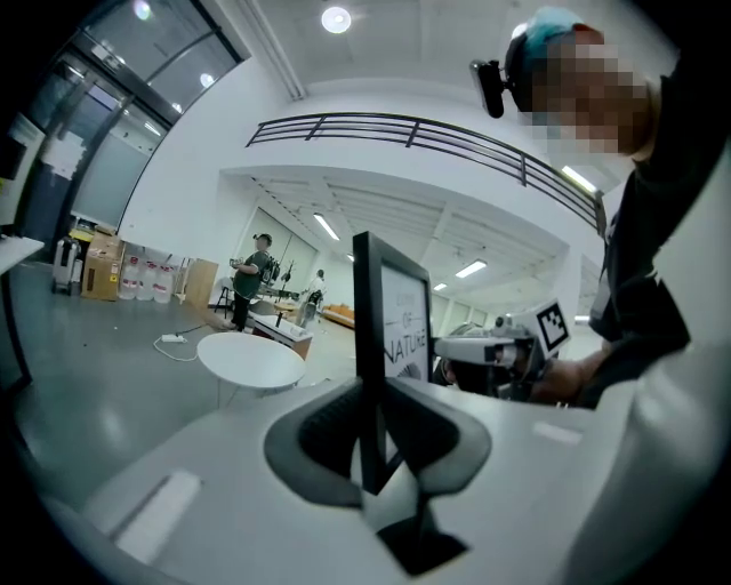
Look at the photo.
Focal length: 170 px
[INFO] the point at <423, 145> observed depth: 177 cm
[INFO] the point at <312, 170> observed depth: 187 cm
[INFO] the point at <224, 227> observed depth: 278 cm
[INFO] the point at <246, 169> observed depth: 208 cm
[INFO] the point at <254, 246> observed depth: 382 cm
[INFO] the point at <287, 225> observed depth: 460 cm
